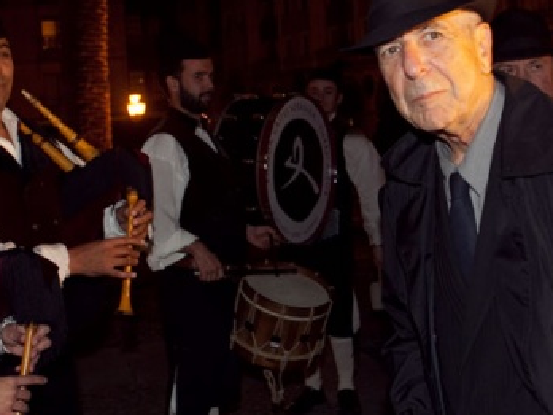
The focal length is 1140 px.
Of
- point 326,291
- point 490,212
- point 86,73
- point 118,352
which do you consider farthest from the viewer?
point 86,73

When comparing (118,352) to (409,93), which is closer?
(409,93)

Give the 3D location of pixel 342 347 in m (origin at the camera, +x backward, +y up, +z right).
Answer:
(-8.08, -0.99, 0.47)

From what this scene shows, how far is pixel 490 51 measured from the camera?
301 cm

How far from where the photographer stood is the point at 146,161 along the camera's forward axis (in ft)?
16.4

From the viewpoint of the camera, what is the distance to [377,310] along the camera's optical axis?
11.9m

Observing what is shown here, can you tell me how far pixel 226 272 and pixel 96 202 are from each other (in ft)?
4.60

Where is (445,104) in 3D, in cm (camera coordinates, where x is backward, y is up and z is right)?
(-289, 26, 42)

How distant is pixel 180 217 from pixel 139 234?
1303 mm

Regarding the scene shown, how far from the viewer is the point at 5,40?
15.4ft

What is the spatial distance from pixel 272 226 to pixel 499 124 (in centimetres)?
400

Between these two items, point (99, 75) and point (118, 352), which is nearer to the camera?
point (118, 352)

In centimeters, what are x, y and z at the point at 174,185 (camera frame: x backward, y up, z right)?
(-592, 12, -53)

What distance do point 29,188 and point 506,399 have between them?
2.45m

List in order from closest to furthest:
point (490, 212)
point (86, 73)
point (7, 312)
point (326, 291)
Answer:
point (490, 212) < point (7, 312) < point (326, 291) < point (86, 73)

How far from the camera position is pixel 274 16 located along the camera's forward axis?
69060 mm

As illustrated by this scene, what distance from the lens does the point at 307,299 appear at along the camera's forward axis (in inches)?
284

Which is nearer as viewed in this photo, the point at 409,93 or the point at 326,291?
the point at 409,93

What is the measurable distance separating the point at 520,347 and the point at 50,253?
2.00 metres

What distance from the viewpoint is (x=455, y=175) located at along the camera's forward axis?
2965 millimetres

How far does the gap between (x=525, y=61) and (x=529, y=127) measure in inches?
86.3

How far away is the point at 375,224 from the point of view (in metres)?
8.20

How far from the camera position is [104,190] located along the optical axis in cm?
475
